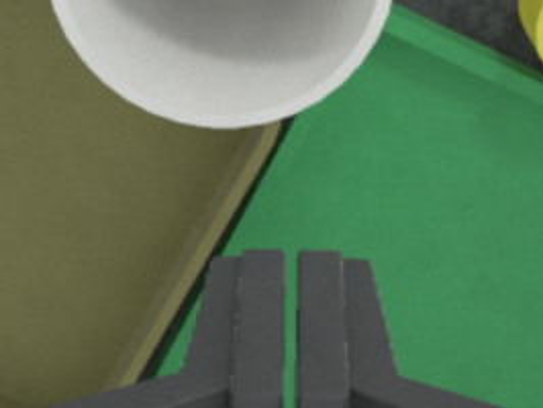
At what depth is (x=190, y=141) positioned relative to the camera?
0.37 meters

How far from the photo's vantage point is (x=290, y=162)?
0.36m

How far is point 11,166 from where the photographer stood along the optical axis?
37.3cm

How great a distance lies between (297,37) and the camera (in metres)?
0.29

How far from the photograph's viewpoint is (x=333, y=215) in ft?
1.25

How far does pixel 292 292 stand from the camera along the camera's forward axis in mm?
395

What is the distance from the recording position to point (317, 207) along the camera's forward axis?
1.245 ft
